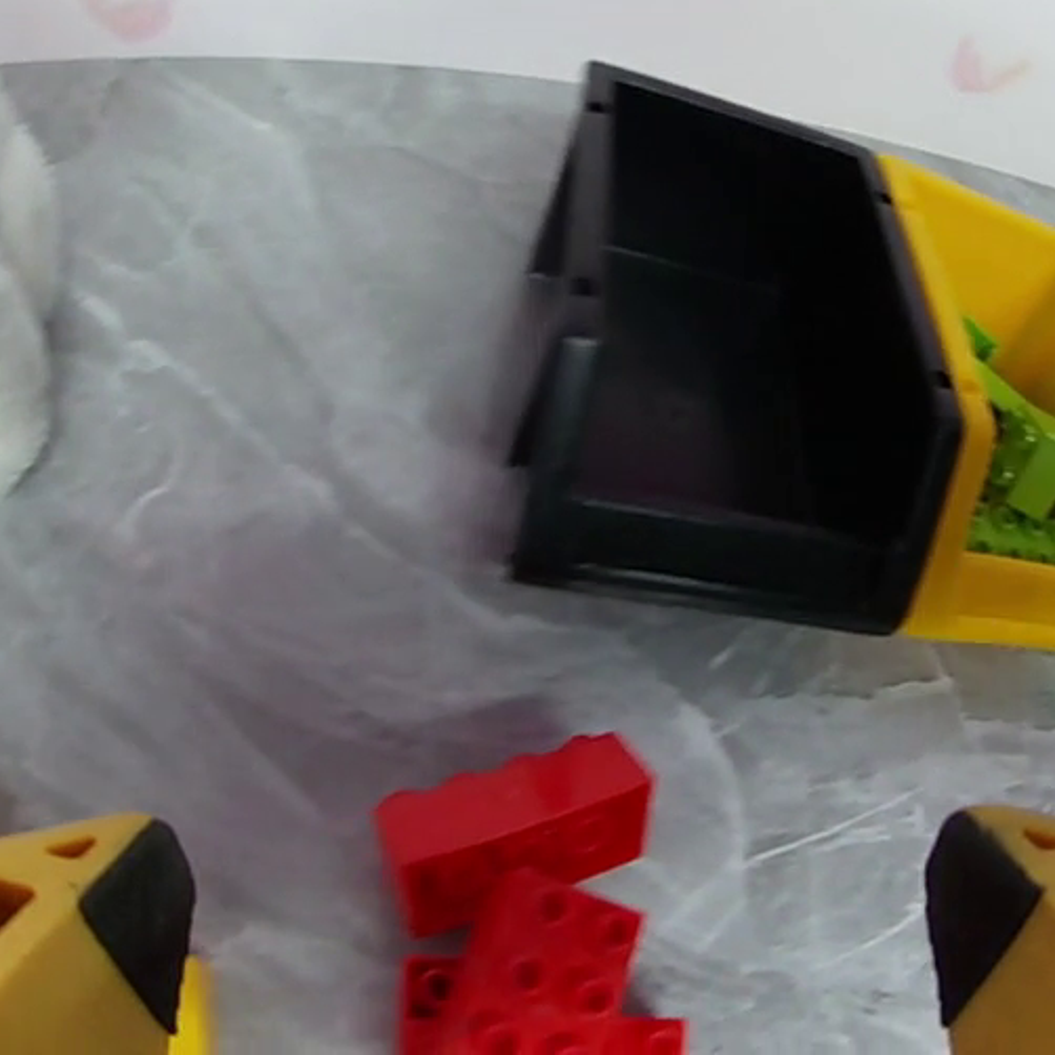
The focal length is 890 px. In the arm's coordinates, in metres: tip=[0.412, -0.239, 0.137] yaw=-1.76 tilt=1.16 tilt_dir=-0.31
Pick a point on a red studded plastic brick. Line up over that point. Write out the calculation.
Red studded plastic brick: pixel (562, 812)
Where the gripper would land: (435, 943)
Gap right in the image ≈ 0.024 m
Gap up in the image ≈ 0.031 m
Image right, in the arm's axes = (cos(yaw), sin(yaw)) = (cos(-1.76), sin(-1.76)) = (-0.188, -0.982)
Image up, in the arm's axes = (-sin(yaw), cos(yaw)) = (0.982, -0.188)
Move = gap right · image right + gap up · image up = 0.024 · (-0.188, -0.982) + 0.031 · (0.982, -0.188) = (0.026, -0.029) m
Goal = tip + move = (0.412, -0.239) + (0.026, -0.029) = (0.438, -0.268) m
Distance to move = √(0.026² + (-0.029)²) = 0.039 m
Lined up before the move (within 0.02 m)? 0.039 ≥ 0.02, so no
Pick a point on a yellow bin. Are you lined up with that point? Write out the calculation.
Yellow bin: pixel (995, 267)
Where the gripper would land: (435, 943)
Gap right in the image ≈ 0.213 m
Gap up in the image ≈ 0.253 m
Image right, in the arm's axes = (cos(yaw), sin(yaw)) = (cos(-1.76), sin(-1.76)) = (-0.188, -0.982)
Image up, in the arm's axes = (-sin(yaw), cos(yaw)) = (0.982, -0.188)
Move = gap right · image right + gap up · image up = 0.213 · (-0.188, -0.982) + 0.253 · (0.982, -0.188) = (0.208, -0.257) m
Goal = tip + move = (0.412, -0.239) + (0.208, -0.257) = (0.620, -0.496) m
Distance to move = √(0.208² + (-0.257)²) = 0.331 m
Lined up (within 0.02 m)? 0.331 ≥ 0.02, so no
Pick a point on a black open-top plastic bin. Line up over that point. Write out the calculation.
Black open-top plastic bin: pixel (736, 440)
Where the gripper would land: (435, 943)
Gap right in the image ≈ 0.096 m
Gap up in the image ≈ 0.173 m
Image right, in the arm's axes = (cos(yaw), sin(yaw)) = (cos(-1.76), sin(-1.76)) = (-0.188, -0.982)
Image up, in the arm's axes = (-sin(yaw), cos(yaw)) = (0.982, -0.188)
Move = gap right · image right + gap up · image up = 0.096 · (-0.188, -0.982) + 0.173 · (0.982, -0.188) = (0.152, -0.127) m
Goal = tip + move = (0.412, -0.239) + (0.152, -0.127) = (0.564, -0.366) m
Distance to move = √(0.152² + (-0.127)²) = 0.198 m
Lined up before the move (within 0.02 m)? 0.198 ≥ 0.02, so no
